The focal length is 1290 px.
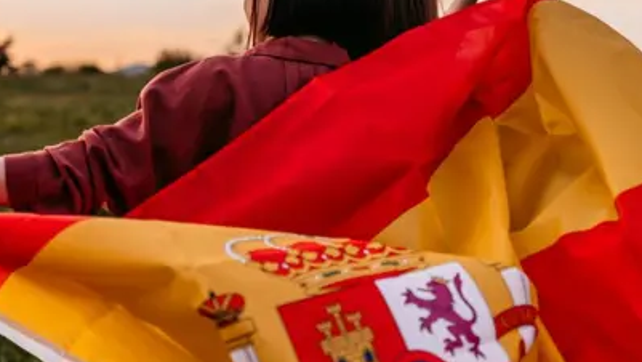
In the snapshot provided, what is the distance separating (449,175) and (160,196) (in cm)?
61

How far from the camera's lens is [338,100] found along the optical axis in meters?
2.58

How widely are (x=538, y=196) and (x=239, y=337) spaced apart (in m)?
0.94

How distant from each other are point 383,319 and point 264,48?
2.31 feet

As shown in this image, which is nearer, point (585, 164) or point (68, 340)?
point (68, 340)

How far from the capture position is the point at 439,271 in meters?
2.27

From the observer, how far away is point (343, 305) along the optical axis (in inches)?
85.1

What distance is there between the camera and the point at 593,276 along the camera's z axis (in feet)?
8.59

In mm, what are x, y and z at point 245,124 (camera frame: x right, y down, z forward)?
(-151, -114, 2574)

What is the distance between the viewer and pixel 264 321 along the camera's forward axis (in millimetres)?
2104

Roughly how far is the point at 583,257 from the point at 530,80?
47cm

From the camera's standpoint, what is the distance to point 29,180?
241 centimetres

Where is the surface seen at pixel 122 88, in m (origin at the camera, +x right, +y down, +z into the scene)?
(-2.39, -1.11, 15.42)

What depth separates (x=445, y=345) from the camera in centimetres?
220

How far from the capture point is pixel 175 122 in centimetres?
251

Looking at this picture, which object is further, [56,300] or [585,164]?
[585,164]

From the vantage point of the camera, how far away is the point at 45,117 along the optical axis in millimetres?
12634

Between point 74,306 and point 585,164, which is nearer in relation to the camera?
point 74,306

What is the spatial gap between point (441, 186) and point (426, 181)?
1.7 inches

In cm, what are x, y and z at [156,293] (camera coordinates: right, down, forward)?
(-28, 19, 220)

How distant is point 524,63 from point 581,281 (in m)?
0.55
